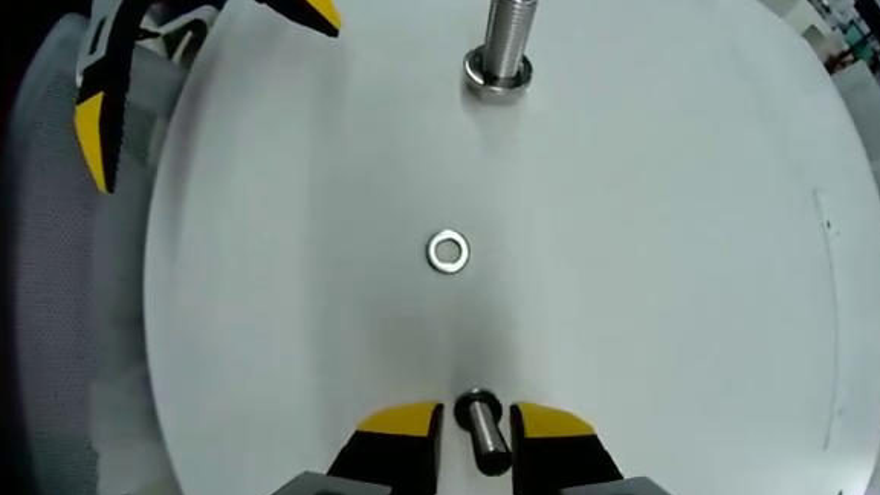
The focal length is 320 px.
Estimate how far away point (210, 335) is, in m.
0.131
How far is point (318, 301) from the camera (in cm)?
13.7
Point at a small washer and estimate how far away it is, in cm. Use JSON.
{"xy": [448, 268], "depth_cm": 14.1}
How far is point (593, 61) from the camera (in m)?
0.170
